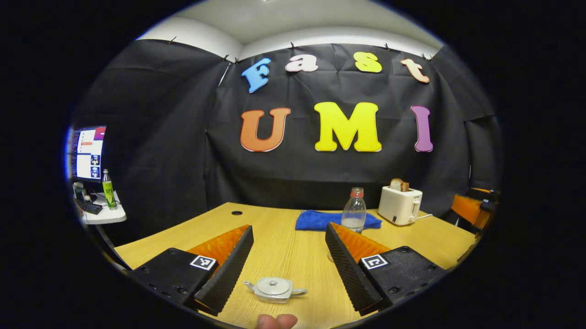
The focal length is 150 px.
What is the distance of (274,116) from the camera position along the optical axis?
0.754 m

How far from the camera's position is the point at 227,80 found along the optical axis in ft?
2.799

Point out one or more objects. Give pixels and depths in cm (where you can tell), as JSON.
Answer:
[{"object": "water bottle", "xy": [354, 211]}, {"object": "green bottle", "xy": [108, 189]}, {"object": "side desk", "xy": [103, 214]}, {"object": "white toaster", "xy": [400, 204], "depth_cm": 41.9}, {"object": "monitor", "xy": [88, 153]}, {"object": "blue cloth", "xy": [336, 220]}]

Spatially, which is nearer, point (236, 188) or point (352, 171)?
point (352, 171)

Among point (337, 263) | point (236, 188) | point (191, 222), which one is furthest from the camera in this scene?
point (236, 188)

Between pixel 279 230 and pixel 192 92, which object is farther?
pixel 192 92

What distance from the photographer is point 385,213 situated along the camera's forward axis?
509 mm

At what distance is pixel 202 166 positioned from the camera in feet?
2.548

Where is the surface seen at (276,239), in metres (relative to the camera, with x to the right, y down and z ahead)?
(-0.051, 0.265, 0.407)

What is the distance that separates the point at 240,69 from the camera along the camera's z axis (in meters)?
0.851

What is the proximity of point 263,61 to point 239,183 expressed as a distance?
39.64 inches

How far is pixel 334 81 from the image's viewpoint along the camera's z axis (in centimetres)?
67.2

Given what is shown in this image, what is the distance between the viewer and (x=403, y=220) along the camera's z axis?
1.304 feet

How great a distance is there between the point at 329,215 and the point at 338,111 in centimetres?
57.1

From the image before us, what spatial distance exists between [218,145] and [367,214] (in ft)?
2.982

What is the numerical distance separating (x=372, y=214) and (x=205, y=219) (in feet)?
2.434

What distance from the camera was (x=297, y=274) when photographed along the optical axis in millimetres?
238

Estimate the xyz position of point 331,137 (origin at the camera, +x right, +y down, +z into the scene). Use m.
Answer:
(0.192, -0.161, 0.679)
